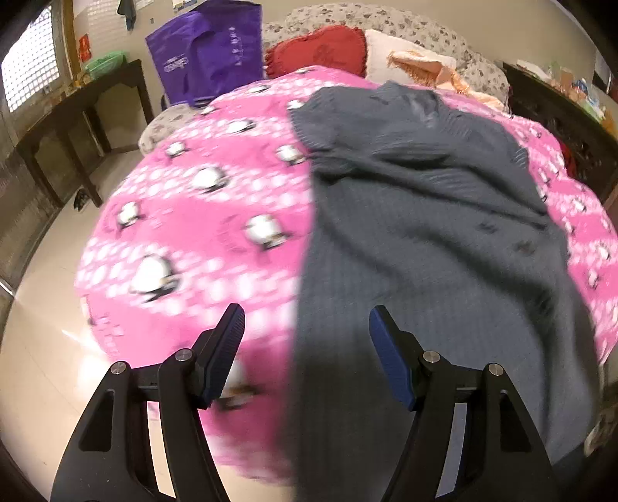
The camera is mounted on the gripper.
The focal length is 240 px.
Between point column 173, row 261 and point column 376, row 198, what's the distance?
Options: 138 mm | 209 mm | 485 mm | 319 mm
209 mm

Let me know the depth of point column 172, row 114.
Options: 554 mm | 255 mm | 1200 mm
554 mm

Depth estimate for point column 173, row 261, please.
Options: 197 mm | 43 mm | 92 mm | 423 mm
197 mm

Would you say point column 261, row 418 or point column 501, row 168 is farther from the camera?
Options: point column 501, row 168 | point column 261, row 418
point column 501, row 168

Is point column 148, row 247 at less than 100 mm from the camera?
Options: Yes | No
No

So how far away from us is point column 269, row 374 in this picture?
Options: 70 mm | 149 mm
149 mm

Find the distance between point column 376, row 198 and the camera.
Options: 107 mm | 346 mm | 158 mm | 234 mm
234 mm

